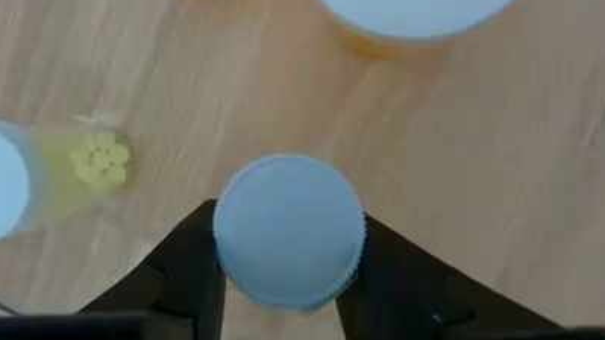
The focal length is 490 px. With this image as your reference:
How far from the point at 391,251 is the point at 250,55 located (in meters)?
0.093

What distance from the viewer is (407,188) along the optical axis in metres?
0.157

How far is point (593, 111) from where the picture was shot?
0.495 feet

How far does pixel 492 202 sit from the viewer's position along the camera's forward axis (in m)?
0.156

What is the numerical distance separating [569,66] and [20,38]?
178 millimetres

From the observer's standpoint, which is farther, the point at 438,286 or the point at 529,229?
the point at 529,229

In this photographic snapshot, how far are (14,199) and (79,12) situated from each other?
8.4cm

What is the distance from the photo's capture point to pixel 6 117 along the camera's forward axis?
16.5 centimetres

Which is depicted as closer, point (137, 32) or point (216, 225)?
point (216, 225)

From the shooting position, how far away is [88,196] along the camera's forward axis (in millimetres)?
144

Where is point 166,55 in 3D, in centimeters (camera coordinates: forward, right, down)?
(15.7, -4.5, -3.8)

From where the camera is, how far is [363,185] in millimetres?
158

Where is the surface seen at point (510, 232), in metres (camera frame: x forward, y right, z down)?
(0.157, 0.062, 0.019)

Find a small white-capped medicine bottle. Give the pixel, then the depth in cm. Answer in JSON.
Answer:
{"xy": [290, 231], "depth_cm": 8.5}

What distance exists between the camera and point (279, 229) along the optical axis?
0.279 ft

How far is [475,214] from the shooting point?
0.157 meters

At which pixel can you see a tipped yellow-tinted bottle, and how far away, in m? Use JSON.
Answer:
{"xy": [17, 176], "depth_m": 0.101}

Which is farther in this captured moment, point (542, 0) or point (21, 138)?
point (542, 0)

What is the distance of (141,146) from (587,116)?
13.7 centimetres
